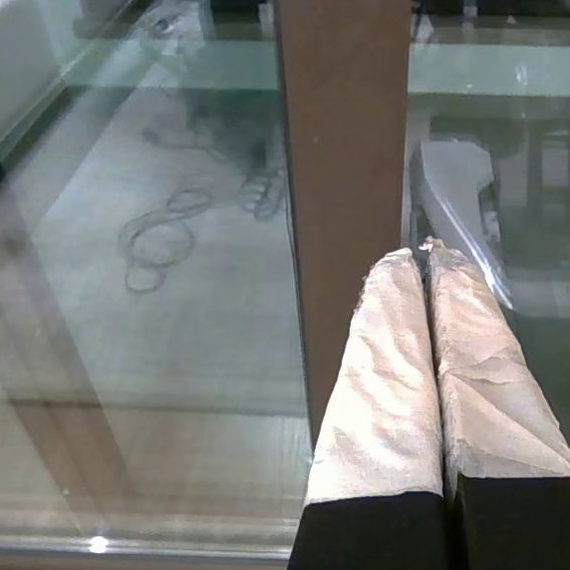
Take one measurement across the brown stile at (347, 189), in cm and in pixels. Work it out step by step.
True size ~ 8.6 cm
Opposite edges: (288, 189), (403, 189)
Size in the image = 403 - 288 = 115 px
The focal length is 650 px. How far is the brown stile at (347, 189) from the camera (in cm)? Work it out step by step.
Distance = focal length * true size / size in the image = 650 * 8.6 / 115 = 48.6 cm
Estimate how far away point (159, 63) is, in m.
0.46
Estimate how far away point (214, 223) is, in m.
0.56
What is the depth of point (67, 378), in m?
0.73
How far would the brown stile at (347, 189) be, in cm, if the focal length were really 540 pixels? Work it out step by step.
Distance = focal length * true size / size in the image = 540 * 8.6 / 115 = 40.4 cm
